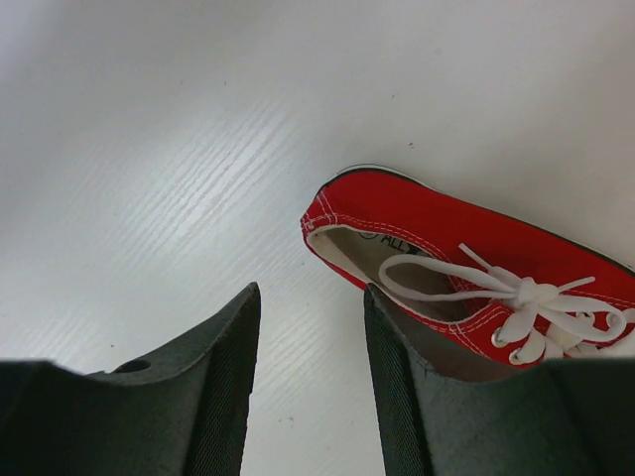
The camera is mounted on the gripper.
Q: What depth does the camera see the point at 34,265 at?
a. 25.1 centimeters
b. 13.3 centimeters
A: a
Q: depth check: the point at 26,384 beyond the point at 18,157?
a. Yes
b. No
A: b
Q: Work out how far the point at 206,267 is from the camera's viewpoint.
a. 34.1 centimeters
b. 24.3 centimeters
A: b
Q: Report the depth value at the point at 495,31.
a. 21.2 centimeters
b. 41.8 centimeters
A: a
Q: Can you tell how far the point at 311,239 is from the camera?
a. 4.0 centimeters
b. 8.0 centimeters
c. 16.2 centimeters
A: c
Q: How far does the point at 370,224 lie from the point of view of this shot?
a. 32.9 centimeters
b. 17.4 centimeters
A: b
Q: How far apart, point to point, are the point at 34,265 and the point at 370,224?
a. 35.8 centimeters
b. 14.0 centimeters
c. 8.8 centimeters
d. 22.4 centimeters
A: d
